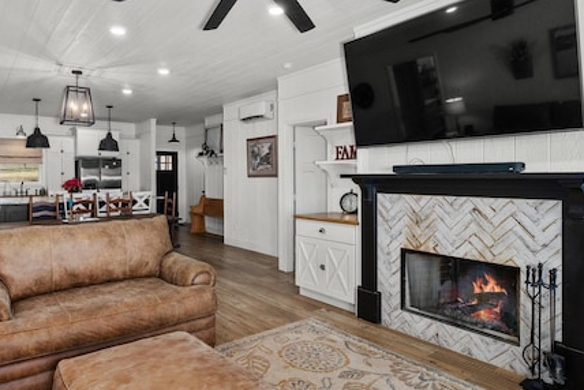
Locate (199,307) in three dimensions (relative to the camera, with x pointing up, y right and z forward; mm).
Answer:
(-780, -651, 2792)

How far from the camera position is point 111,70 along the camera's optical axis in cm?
493

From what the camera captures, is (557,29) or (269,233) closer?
(557,29)

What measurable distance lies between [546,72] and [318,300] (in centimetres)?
280

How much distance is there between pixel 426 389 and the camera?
2566mm

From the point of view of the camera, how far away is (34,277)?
2638 mm

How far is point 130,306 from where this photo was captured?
98.4 inches

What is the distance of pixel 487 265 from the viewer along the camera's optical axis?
10.2ft

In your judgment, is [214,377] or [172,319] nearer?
[214,377]

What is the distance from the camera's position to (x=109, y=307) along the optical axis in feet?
7.97

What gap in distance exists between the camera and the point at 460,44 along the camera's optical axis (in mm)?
2908

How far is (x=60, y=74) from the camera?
5.00 m

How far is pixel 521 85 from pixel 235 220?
208 inches

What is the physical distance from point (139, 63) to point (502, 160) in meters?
3.95

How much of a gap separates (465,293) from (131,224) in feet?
8.84

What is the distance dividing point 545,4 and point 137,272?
330cm

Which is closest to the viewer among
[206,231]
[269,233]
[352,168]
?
[352,168]

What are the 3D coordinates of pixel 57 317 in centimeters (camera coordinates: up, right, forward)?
(-70, -136, 224)

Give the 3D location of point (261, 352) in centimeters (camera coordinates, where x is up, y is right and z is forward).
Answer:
(-114, -24, 298)

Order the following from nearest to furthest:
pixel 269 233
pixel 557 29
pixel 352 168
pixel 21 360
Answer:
pixel 21 360 → pixel 557 29 → pixel 352 168 → pixel 269 233

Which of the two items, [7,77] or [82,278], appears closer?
[82,278]

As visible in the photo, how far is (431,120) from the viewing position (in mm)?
3212

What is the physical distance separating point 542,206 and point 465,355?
1.19m
